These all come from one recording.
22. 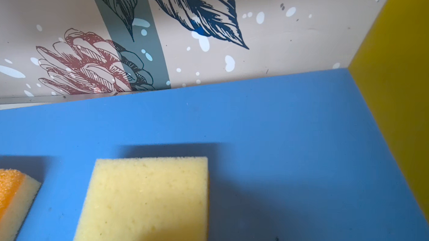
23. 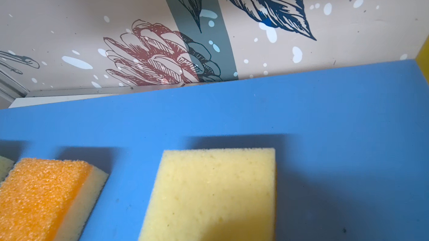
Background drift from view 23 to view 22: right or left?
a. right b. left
b
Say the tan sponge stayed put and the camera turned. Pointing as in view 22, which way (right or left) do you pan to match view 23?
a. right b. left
b
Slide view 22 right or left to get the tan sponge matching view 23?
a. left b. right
b
